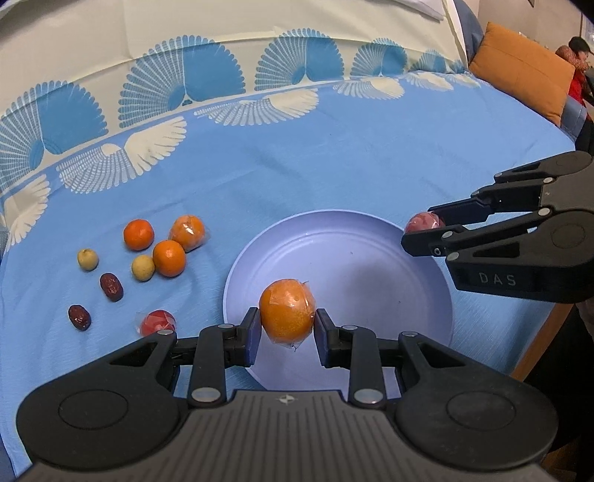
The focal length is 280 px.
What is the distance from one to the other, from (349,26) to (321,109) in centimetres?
34.7

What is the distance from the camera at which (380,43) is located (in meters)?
0.638

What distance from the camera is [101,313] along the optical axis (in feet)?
0.770

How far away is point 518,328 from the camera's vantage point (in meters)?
0.209

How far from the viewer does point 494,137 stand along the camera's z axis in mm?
485

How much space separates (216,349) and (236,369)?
140 millimetres

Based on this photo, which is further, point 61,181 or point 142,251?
point 61,181

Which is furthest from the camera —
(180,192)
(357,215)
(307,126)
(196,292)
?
(307,126)

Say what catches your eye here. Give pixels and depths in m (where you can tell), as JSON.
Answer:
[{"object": "wrapped red fruit", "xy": [158, 322], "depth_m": 0.210}, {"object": "orange cushion", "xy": [520, 72]}, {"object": "lavender plate", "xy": [364, 267], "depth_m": 0.266}]

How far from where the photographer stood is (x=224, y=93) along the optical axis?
20.44 inches

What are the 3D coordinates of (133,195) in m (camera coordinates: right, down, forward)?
(-0.227, -0.077, 0.353)

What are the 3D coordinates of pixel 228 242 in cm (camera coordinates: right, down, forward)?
(-6.6, -0.6, 29.7)

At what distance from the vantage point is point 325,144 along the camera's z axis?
41.8cm

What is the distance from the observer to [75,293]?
0.248m

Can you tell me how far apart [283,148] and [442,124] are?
0.376m

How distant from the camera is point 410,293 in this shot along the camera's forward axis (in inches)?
9.59

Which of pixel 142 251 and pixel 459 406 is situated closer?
pixel 459 406

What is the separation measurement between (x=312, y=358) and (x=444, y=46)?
126.6 centimetres
